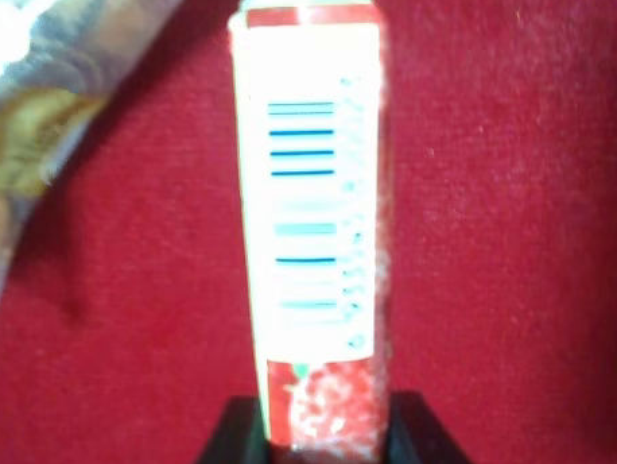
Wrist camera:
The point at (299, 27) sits 0.079 m from the camera.
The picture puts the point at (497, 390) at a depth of 0.245 m.
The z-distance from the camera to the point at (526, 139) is 0.214 m.
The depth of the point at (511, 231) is 0.225 m.
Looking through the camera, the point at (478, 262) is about 0.230 m away.
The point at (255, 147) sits 0.084 m from the camera.
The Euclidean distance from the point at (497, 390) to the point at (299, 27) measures 0.189 m.
